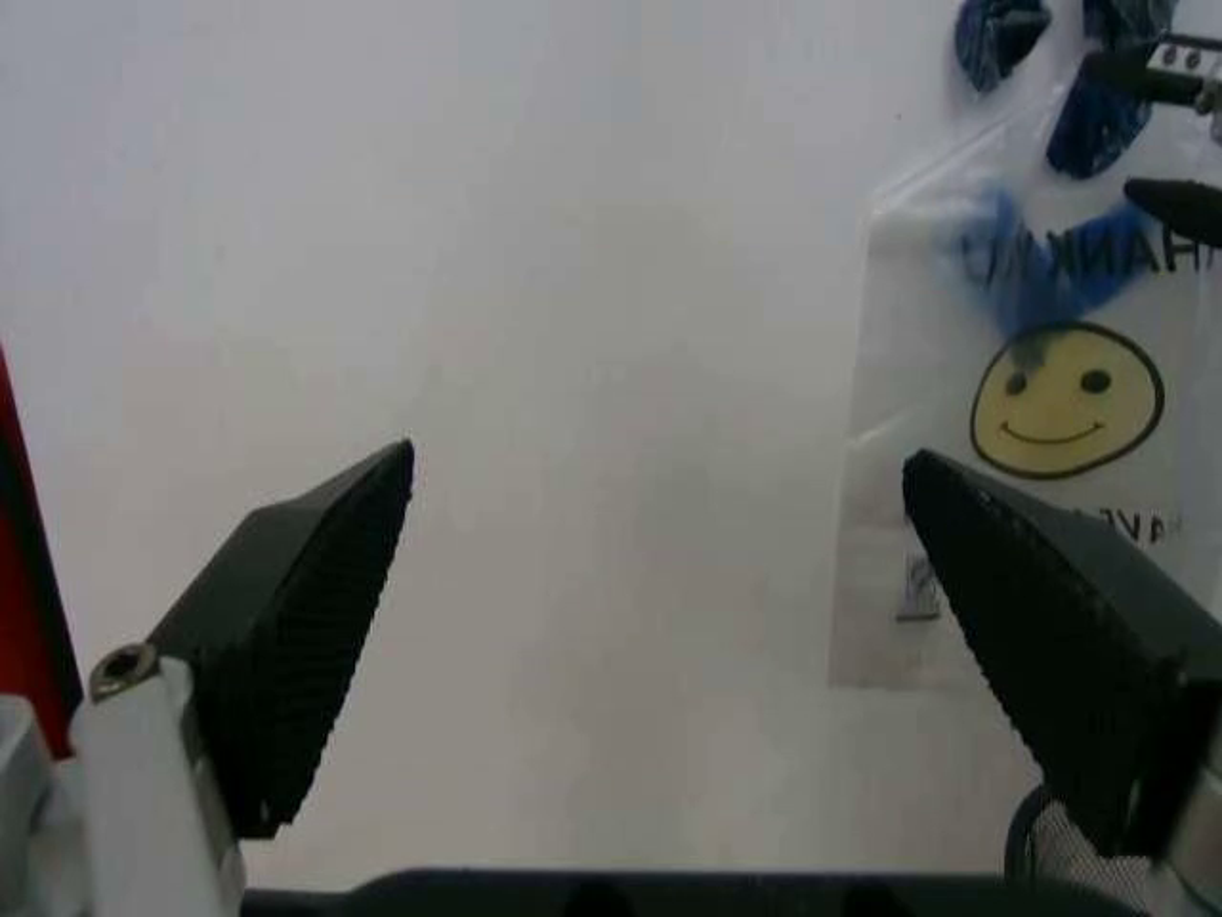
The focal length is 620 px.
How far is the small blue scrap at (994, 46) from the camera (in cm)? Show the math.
True size ≈ 4.8 cm
Edges: (955, 46), (1033, 46)
Size in pixels = 1033 - 955 = 78 px
Depth = focal length × true size / size in pixels = 620 × 4.8 / 78 = 38.2 cm
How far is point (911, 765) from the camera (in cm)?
51.1
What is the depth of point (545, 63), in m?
0.402
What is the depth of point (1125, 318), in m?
0.425
